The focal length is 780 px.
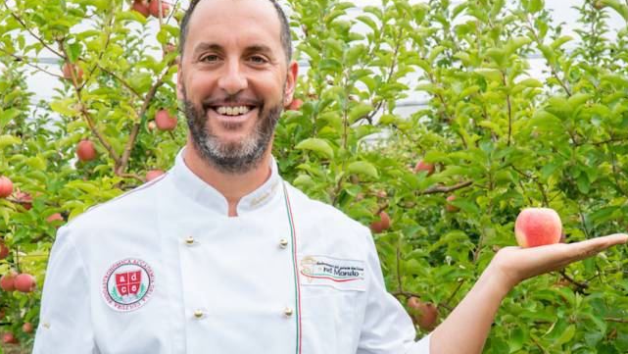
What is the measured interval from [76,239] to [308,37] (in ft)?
5.96

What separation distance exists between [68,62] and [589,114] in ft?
5.89

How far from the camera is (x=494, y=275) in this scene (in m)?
1.29

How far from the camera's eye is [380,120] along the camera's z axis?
2.60 m

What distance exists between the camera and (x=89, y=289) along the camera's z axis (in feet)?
4.14

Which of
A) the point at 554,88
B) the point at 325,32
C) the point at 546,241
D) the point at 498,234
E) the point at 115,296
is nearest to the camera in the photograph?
the point at 115,296

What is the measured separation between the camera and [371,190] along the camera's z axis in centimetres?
274

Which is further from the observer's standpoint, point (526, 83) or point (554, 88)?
point (554, 88)

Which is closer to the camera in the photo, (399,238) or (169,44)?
(399,238)

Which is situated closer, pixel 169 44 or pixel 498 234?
pixel 498 234

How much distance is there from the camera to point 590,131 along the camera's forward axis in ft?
7.46

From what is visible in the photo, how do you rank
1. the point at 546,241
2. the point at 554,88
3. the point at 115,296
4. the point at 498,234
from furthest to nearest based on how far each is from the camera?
1. the point at 554,88
2. the point at 498,234
3. the point at 546,241
4. the point at 115,296

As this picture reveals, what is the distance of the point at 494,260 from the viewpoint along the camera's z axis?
130 centimetres

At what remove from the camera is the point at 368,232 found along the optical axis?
1.59 metres

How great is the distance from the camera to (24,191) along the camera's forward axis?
9.93ft

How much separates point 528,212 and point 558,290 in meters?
0.49

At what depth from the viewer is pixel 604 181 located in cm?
236

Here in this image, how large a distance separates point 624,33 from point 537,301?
898mm

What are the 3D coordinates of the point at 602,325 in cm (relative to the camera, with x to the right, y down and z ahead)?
(76, 39, 203)

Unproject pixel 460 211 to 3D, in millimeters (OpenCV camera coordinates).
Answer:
(475, 111, 2513)

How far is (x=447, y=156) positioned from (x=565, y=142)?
0.36m

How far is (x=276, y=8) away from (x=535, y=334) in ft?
4.55

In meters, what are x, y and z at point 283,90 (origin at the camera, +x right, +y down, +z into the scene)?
(-0.06, -0.16, 1.46)
